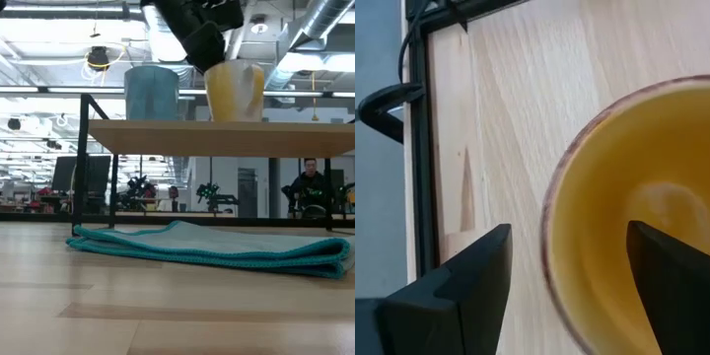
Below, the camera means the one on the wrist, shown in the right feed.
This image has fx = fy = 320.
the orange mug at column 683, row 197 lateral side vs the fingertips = right
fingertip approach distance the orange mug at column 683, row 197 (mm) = 21
